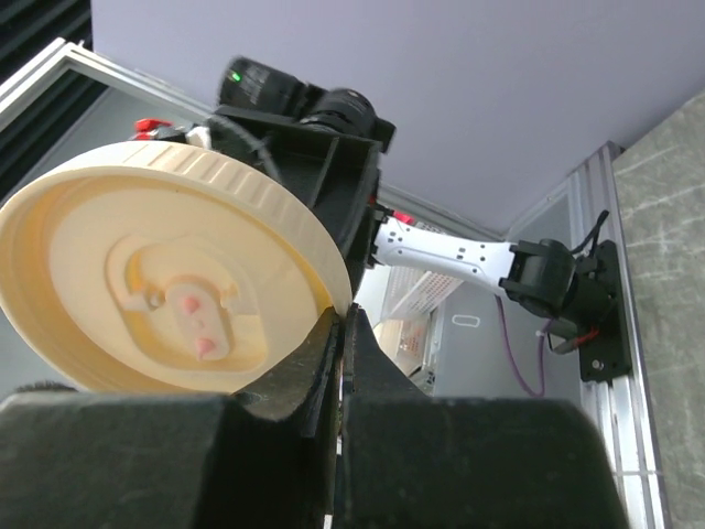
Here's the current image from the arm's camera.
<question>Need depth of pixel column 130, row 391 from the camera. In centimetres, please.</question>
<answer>roughly 17.2 centimetres</answer>
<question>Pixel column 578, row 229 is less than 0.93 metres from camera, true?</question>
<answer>yes</answer>
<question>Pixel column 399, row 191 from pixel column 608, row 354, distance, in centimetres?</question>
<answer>roughly 49.4 centimetres</answer>
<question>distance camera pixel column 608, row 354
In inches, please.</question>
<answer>roughly 20.9 inches</answer>
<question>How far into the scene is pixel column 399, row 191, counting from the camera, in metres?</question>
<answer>roughly 0.886 metres</answer>
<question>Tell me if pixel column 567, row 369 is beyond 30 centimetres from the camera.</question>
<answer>yes</answer>
